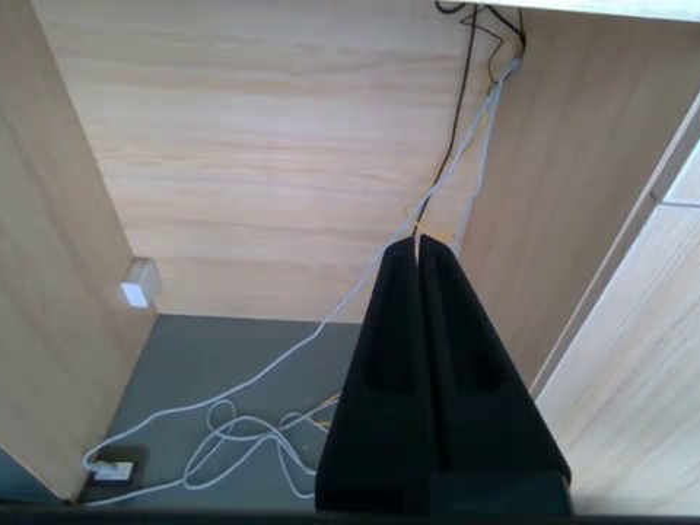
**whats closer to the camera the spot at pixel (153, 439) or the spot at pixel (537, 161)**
the spot at pixel (537, 161)

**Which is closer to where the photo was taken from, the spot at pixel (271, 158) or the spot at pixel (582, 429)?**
the spot at pixel (582, 429)

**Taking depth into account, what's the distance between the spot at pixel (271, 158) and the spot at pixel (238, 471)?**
64.2 centimeters

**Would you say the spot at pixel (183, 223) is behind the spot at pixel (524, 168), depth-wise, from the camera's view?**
yes

